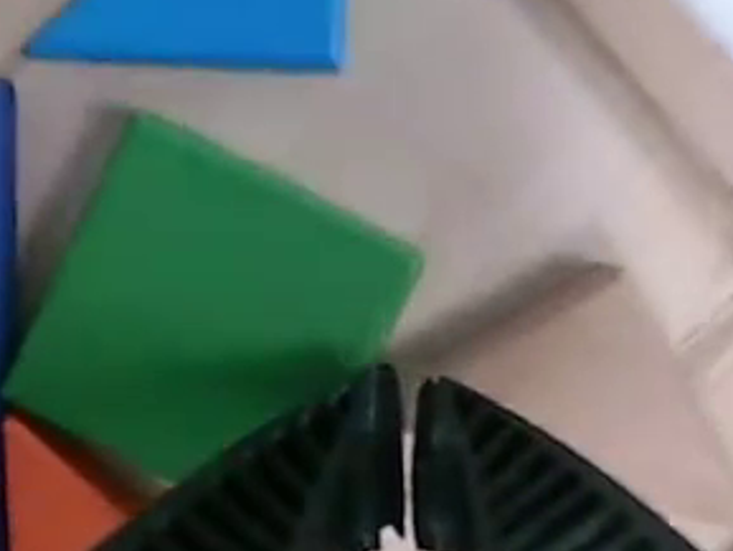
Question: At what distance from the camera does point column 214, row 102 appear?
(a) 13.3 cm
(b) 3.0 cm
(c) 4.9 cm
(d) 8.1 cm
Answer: (a)

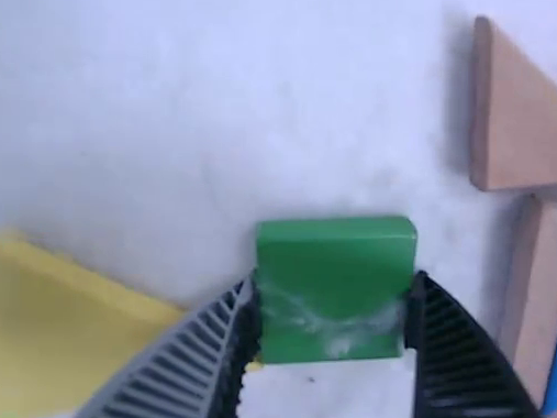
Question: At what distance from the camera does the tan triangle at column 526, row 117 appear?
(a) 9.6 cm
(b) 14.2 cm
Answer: (a)

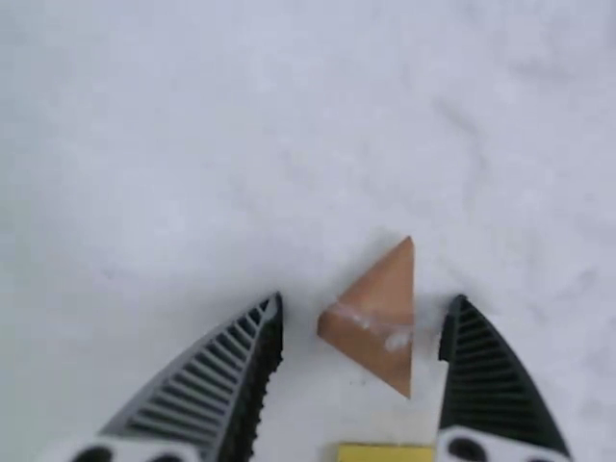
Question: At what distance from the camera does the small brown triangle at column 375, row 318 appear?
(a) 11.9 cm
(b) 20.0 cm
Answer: (a)

